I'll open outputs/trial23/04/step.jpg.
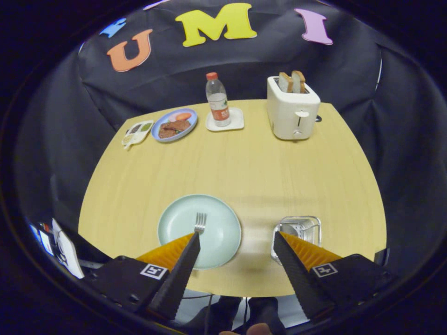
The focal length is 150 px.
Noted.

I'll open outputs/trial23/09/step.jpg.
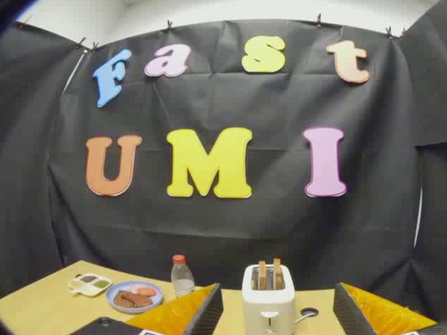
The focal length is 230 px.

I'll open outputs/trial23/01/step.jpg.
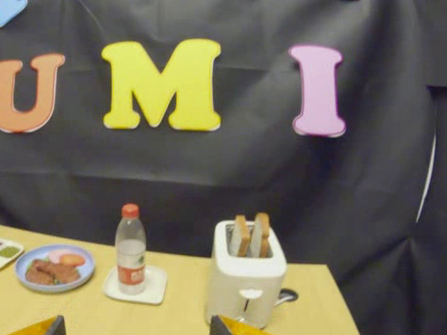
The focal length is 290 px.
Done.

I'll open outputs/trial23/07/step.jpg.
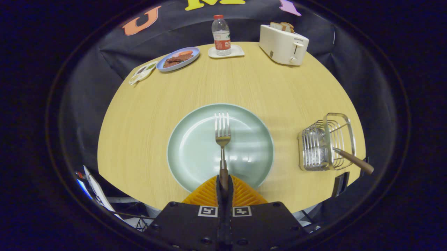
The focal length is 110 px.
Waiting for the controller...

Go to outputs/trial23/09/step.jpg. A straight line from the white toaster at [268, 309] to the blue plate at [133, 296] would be 456 millimetres long.
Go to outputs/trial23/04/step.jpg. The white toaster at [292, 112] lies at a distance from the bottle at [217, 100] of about 225 millimetres.
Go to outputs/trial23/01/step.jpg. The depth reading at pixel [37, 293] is 472 millimetres.
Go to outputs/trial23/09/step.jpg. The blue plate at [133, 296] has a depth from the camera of 574 millimetres.
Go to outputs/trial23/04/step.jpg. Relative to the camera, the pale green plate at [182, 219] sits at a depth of 339 millimetres.
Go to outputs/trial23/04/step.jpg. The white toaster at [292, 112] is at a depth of 333 millimetres.
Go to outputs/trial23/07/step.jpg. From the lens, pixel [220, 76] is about 304 millimetres away.
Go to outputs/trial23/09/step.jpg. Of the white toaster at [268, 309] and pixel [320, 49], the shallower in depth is the white toaster at [268, 309].
